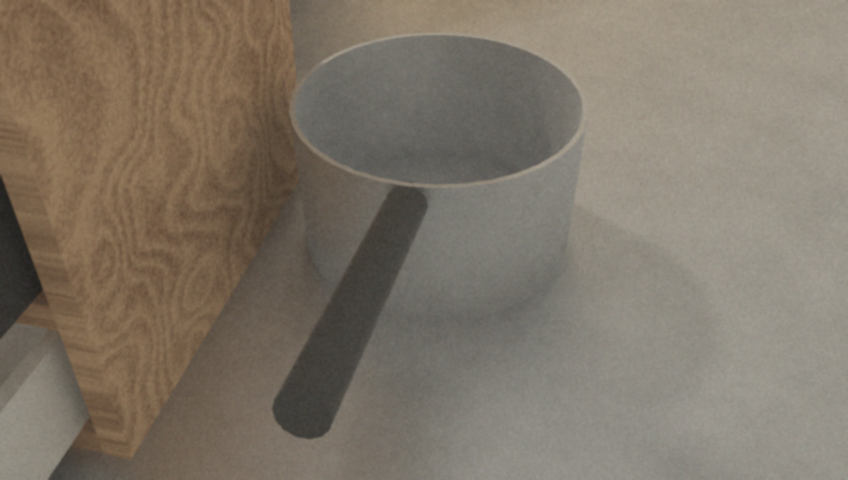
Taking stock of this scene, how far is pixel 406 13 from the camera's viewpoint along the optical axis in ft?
2.669

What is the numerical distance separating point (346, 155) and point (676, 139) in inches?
9.58

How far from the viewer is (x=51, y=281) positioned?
0.362 meters

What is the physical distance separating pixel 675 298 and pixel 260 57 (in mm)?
278

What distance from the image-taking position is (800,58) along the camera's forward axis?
74.7cm

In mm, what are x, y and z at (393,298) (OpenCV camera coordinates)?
(-17, 33, 501)

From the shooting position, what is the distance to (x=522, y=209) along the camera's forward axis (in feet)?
1.539

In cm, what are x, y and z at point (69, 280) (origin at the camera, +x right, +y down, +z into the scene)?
(-14.3, 1.6, 35.9)

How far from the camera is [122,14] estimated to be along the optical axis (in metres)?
0.366

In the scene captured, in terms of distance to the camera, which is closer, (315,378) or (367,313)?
(315,378)

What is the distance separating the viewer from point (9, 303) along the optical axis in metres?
0.361

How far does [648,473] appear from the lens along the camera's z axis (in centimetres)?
42.7

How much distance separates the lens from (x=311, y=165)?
0.479m

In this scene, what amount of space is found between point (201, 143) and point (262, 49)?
3.41 inches

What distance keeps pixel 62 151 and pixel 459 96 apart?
311mm

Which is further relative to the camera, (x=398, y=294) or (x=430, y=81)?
(x=430, y=81)

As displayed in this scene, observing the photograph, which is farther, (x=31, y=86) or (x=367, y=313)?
(x=367, y=313)

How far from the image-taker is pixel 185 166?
0.442 metres

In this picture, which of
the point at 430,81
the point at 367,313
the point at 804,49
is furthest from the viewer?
the point at 804,49

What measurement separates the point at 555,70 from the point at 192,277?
247 millimetres

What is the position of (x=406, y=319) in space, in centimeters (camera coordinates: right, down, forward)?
(-1.0, 4.5, 50.8)

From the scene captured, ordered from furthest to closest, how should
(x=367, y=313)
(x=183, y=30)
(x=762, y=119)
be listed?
(x=762, y=119) > (x=183, y=30) > (x=367, y=313)

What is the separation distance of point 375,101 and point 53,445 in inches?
11.60
